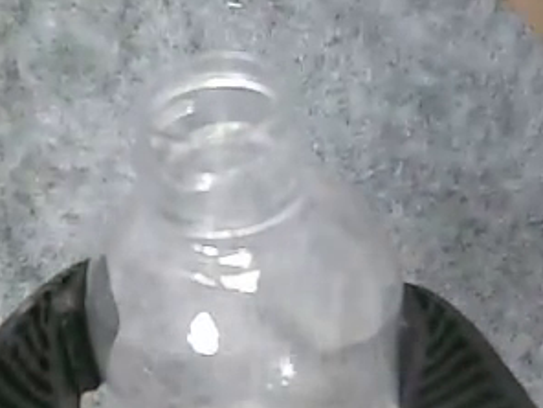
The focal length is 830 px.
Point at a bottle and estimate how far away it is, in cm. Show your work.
Location: (246, 289)
Edge pixels: (92, 329), (397, 329)
Apparent span = 397 - 92 = 305 px
True span ≈ 4.5 cm
Distance = focal length × true span / apparent span = 830 × 4.5 / 305 = 12.2 cm
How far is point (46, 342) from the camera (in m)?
0.115
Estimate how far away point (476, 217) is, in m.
0.200
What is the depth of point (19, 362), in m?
0.110
